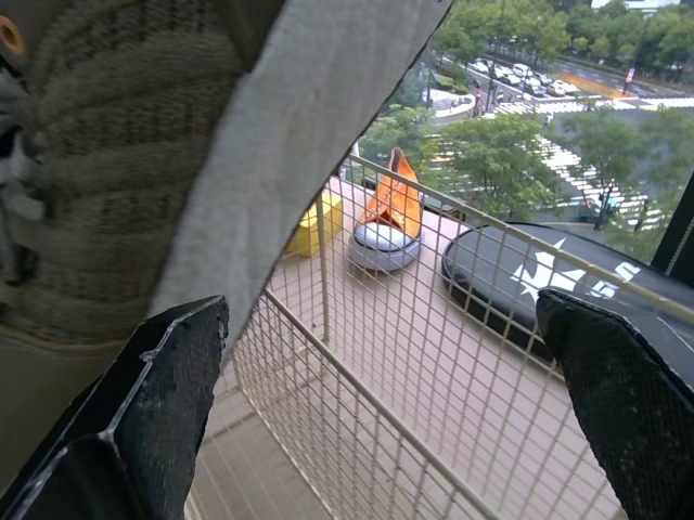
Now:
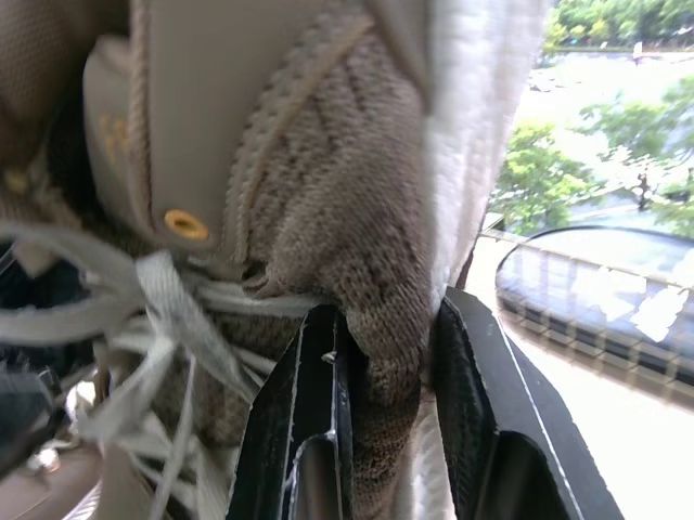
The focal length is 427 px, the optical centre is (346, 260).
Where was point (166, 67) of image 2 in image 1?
out of view
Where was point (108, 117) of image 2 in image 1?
out of view
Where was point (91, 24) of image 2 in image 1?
out of view
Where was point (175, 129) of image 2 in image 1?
out of view
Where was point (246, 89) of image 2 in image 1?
out of view
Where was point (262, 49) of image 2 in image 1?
out of view
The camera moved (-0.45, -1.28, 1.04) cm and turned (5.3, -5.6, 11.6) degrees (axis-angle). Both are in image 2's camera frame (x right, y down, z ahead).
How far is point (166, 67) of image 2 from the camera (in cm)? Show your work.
Match in image 1: out of view, so can't triangulate
Depth by eye ≈ 6.3 cm
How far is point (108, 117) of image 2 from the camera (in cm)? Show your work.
Match in image 1: out of view, so can't triangulate
Depth by eye ≈ 7.8 cm
